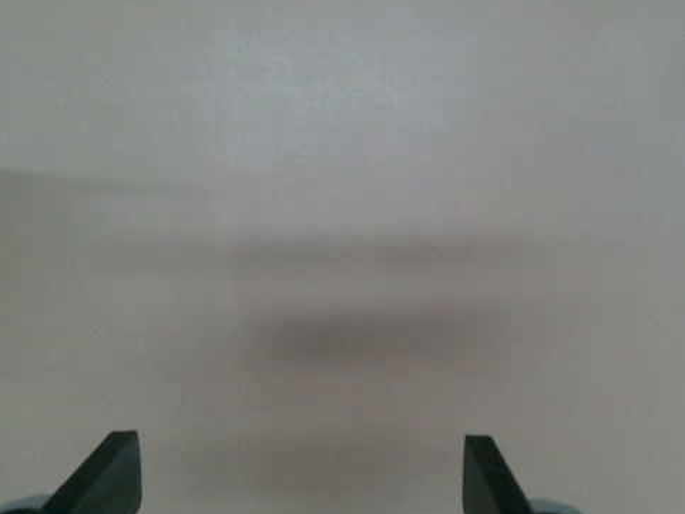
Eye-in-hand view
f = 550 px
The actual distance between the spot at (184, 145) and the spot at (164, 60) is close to 7.9 cm.
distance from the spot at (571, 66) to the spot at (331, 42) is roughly 22.4 cm
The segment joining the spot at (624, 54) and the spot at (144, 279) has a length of 50.2 cm.
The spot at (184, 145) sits 51.6 cm from the camera.
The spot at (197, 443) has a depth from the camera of 56.9 cm.
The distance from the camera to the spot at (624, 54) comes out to 50.3 cm.
